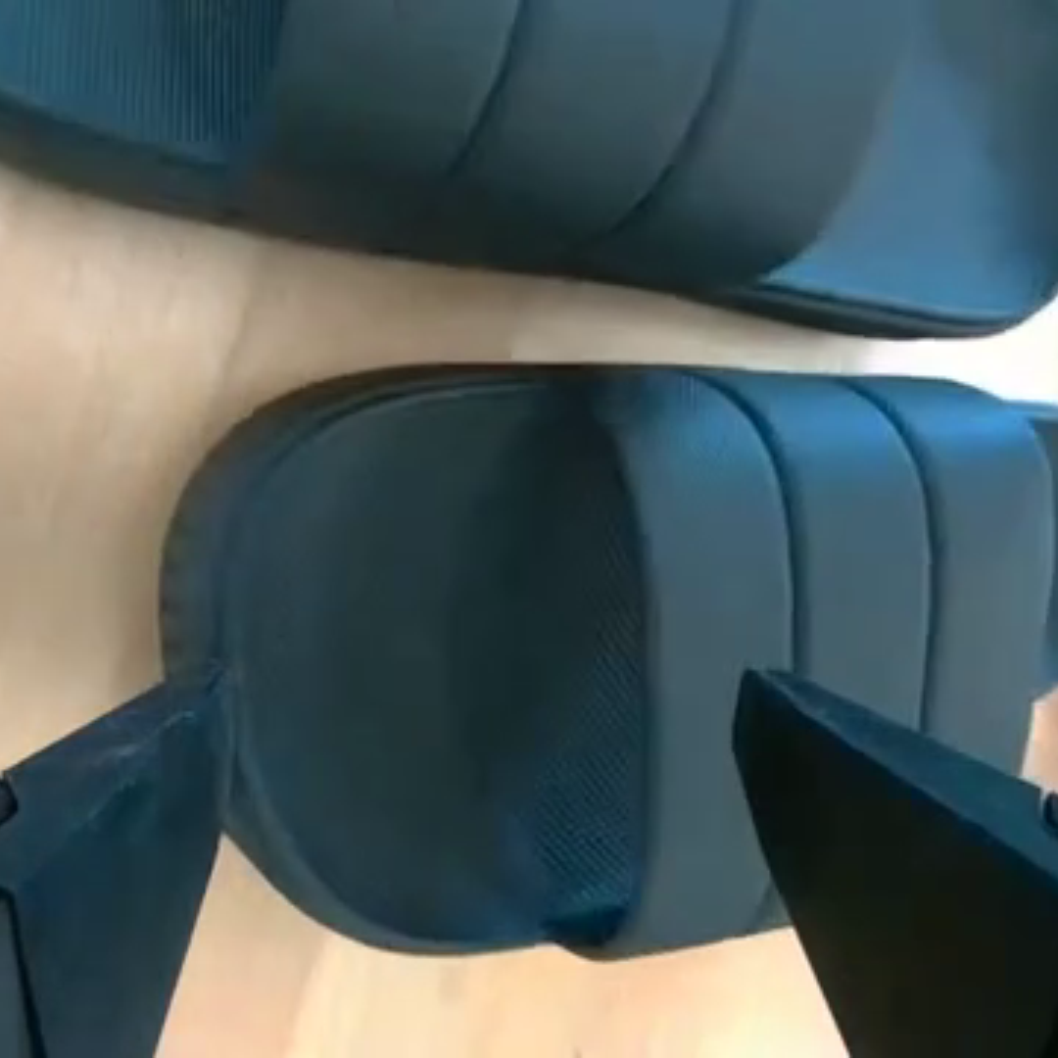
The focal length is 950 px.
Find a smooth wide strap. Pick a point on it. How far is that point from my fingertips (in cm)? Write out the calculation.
Where the fingertips would meet: pixel (491, 706), depth: about 11.0 cm
Smooth wide strap: pixel (389, 63), depth: about 9.3 cm
Ahead = object depth - fingertip depth = 9.3 - 11.0 = -1.7 cm
Right of the fingertips: about -1.2 cm
Down from the fingertips: about -6.6 cm
Straight-line distance = sqrt(ahead^2 + right^2 + down^2) = sqrt((-1.7)^2 + (-1.2)^2 + (-6.6)^2) = 6.9 cm
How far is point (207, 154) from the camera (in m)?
0.110
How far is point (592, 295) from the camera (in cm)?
17.2
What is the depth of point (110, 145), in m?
0.107
